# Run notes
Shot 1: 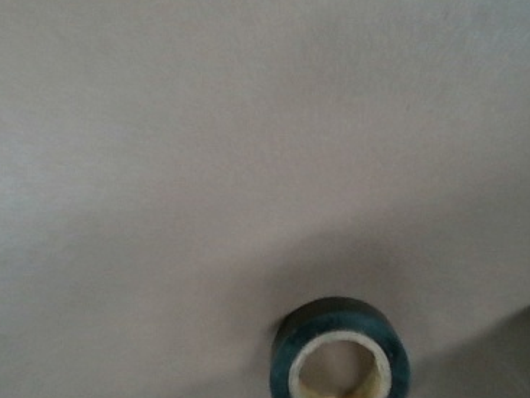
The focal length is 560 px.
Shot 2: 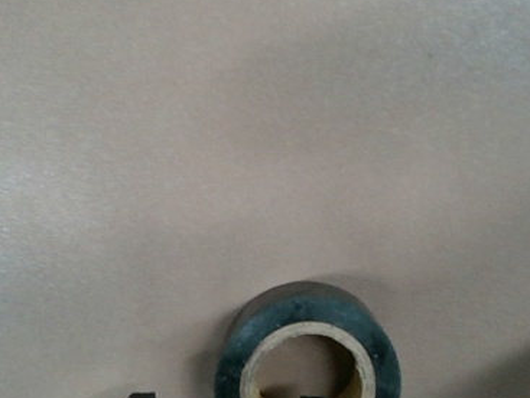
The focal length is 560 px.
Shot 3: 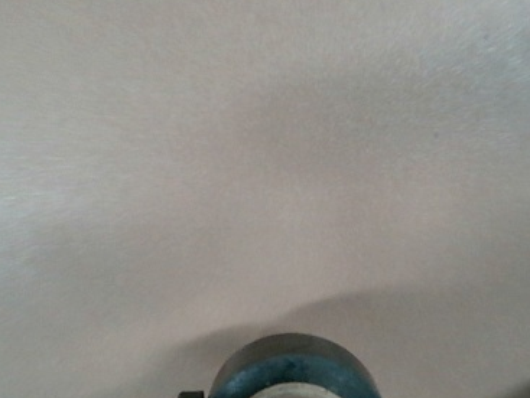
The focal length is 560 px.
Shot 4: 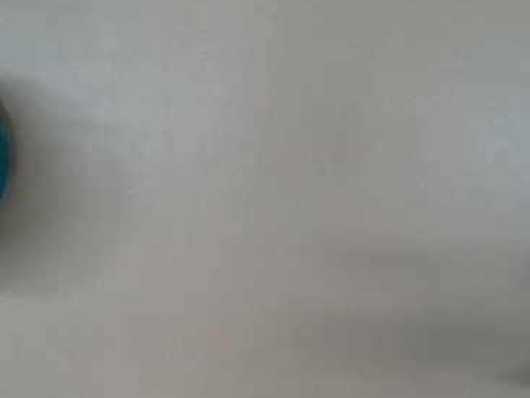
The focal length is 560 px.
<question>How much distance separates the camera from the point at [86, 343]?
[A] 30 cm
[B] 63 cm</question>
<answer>[B] 63 cm</answer>
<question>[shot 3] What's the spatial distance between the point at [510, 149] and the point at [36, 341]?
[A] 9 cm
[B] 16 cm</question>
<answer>[B] 16 cm</answer>
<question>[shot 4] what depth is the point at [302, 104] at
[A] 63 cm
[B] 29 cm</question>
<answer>[A] 63 cm</answer>
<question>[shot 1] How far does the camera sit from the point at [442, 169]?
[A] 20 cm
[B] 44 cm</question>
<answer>[A] 20 cm</answer>
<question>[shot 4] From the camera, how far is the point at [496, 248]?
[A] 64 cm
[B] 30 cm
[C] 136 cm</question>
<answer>[A] 64 cm</answer>
